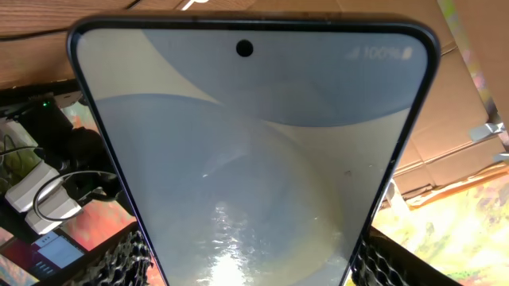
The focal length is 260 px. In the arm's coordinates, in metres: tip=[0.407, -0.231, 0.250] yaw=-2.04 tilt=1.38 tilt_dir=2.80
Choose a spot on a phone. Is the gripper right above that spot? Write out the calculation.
Phone: pixel (255, 107)
Where the gripper would land: (252, 234)
Gap right in the image ≈ 0.028 m
Gap up in the image ≈ 0.021 m
Image right, in the arm's axes = (cos(yaw), sin(yaw)) = (cos(-2.04), sin(-2.04)) = (-0.452, -0.892)
Image up, in the arm's axes = (-sin(yaw), cos(yaw)) = (0.892, -0.452)
Move = gap right · image right + gap up · image up = 0.028 · (-0.452, -0.892) + 0.021 · (0.892, -0.452) = (0.006, -0.034) m
Goal = tip + move = (0.407, -0.231) + (0.006, -0.034) = (0.413, -0.265) m
Distance to move = √(0.006² + (-0.034)²) = 0.035 m
Lined up (within 0.02 m)? 0.035 ≥ 0.02, so no
